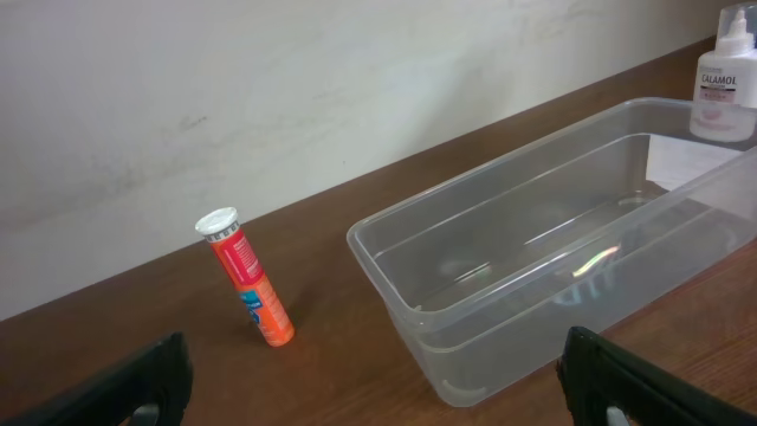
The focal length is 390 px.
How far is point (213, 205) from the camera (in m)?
0.588
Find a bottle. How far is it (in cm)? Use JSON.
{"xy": [724, 123], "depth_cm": 30.8}
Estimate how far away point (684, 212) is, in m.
0.254
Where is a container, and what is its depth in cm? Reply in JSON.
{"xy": [548, 241], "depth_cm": 37.5}
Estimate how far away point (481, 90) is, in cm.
65.6
